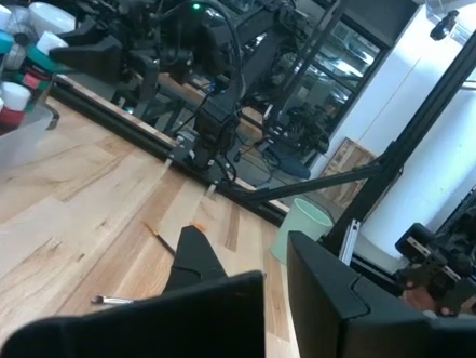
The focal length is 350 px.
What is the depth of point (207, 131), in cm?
73.3
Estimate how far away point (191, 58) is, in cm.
55.0
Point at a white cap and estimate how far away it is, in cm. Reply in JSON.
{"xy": [15, 93], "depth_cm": 38.6}
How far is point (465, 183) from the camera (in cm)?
374.5
